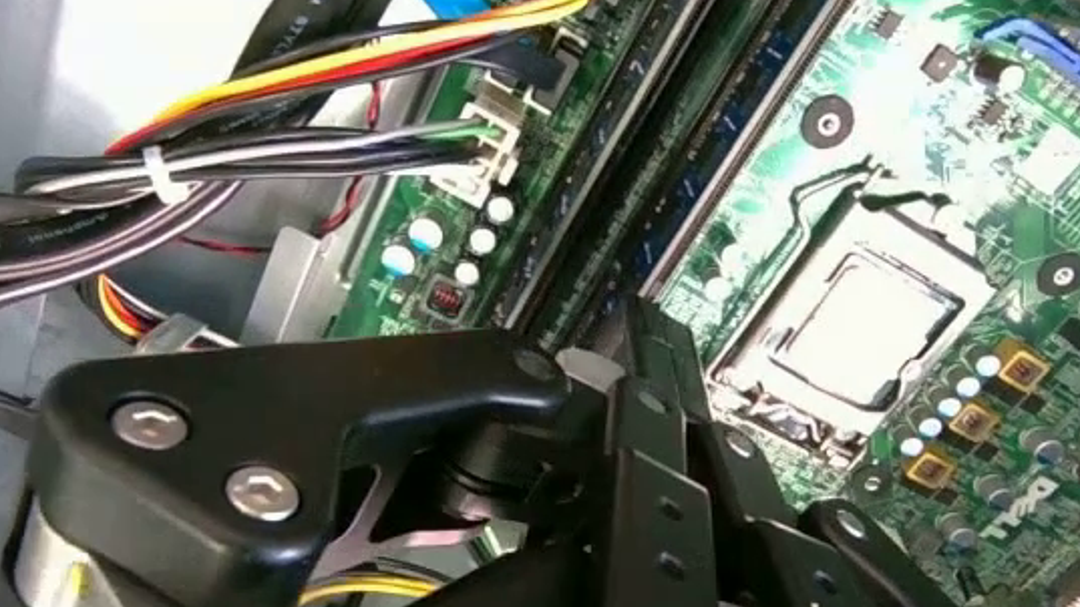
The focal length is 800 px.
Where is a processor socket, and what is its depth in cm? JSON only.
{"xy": [879, 292], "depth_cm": 19.7}
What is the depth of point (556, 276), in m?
0.19
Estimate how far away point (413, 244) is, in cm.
18.8
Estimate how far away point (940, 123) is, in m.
0.18
